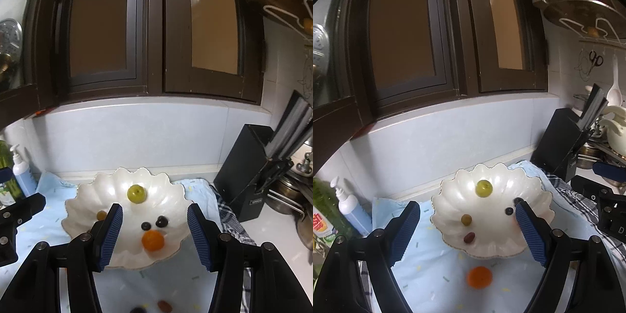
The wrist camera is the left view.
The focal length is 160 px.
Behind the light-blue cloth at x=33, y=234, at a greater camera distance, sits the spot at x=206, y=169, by 199 mm.
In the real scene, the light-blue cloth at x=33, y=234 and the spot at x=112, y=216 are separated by 371 mm, point to point.
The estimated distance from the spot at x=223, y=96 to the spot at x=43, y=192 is 647 mm.
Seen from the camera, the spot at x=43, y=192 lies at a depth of 398 mm.
